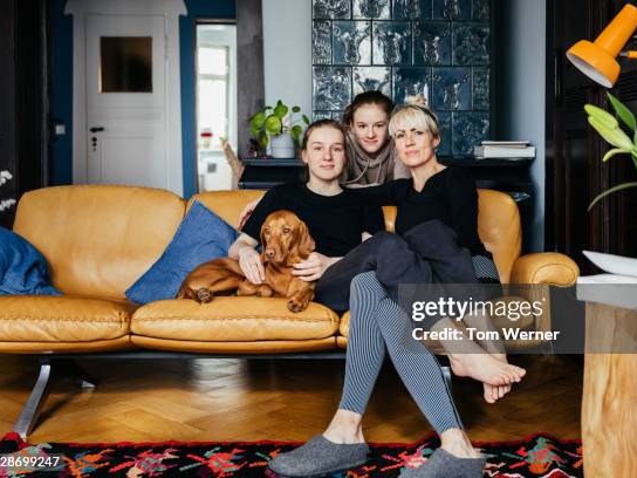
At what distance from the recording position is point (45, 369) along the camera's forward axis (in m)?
2.48

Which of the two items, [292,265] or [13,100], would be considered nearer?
[292,265]

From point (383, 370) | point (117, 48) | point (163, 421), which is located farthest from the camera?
point (117, 48)

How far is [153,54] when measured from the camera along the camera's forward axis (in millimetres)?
7019

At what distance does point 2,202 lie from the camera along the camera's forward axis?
16.2 feet

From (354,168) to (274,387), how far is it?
87 centimetres

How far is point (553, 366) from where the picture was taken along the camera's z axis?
122 inches

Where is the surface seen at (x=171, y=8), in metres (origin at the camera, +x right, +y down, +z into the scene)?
(-1.32, -2.07, 7.00)

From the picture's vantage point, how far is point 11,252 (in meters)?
2.73

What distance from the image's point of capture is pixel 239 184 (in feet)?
13.2

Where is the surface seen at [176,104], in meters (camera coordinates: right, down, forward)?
(-1.29, -1.22, 7.07)

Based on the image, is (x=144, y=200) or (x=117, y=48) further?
(x=117, y=48)

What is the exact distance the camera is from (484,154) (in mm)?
4000

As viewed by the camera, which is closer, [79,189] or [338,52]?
[79,189]

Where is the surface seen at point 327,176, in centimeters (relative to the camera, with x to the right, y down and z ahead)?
(3, -21, 262)

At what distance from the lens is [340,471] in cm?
192

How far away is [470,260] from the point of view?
2139mm

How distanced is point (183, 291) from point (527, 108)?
2409 mm

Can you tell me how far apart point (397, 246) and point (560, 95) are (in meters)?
1.80

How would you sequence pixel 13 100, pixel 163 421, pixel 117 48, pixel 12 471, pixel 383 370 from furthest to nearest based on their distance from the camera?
pixel 117 48
pixel 13 100
pixel 383 370
pixel 163 421
pixel 12 471

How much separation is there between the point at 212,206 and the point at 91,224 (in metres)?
0.48

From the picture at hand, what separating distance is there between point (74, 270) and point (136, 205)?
1.12 feet

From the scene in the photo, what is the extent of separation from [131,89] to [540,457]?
5.83 metres
